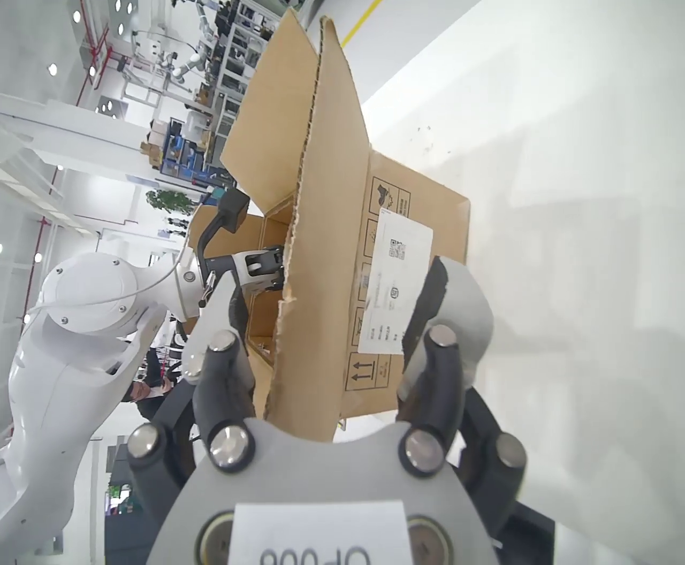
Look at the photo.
The distance from the camera to the point at (x=240, y=36) is three hundred ninety-eight centimetres.
Measured point to point, the point at (x=546, y=341) and the point at (x=536, y=19) are thirty-five centimetres apart.
Of the point at (x=417, y=242) and the point at (x=236, y=94), the camera is closer to the point at (x=417, y=242).
Of the point at (x=536, y=19) and the point at (x=546, y=341), the one in front from the camera's view is the point at (x=546, y=341).
The distance between the lens and the point at (x=461, y=534) is five centimetres.
